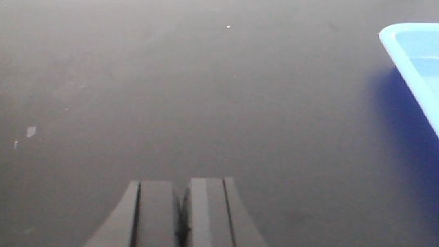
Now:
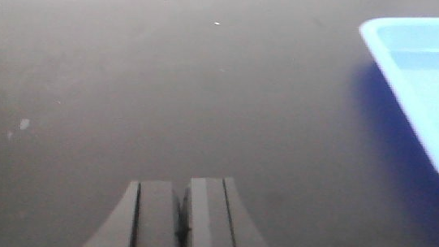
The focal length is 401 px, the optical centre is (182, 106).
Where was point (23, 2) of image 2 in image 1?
[29, 3]
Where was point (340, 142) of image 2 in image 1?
[360, 155]
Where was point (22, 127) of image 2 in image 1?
[28, 135]
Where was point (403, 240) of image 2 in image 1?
out of view
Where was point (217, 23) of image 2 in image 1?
[228, 26]
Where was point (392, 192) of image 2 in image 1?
[417, 210]
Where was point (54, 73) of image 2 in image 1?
[61, 78]
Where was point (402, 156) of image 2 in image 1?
[427, 171]
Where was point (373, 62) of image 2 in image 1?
[393, 69]
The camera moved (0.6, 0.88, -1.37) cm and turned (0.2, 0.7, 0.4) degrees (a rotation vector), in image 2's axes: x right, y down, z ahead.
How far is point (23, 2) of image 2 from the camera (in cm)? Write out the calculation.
Match in image 1: (29, 3)
Lens distortion: small
Without the rotation = (29, 3) rotated by (-0.2, -0.7, -0.4) degrees = (23, 5)
Parallax in y = 5 - 2 = 3 px, too small to triangulate
Depth ≈ 62.1 cm
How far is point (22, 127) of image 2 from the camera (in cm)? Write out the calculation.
Match in image 1: (28, 135)
Lens distortion: small
Without the rotation = (28, 135) rotated by (-0.2, -0.7, -0.4) degrees = (23, 138)
Parallax in y = 138 - 127 = 11 px
Pixels from centre = 138 - 106 = 32 px
Depth = (focal length * move down - pixels from centre * move ahead) / parallax = (401 * 0.88 - 32 * (-1.37)) / 11 = (352.88 - (-43.84)) / 11 = 396.72 / 11 = 36.1 cm
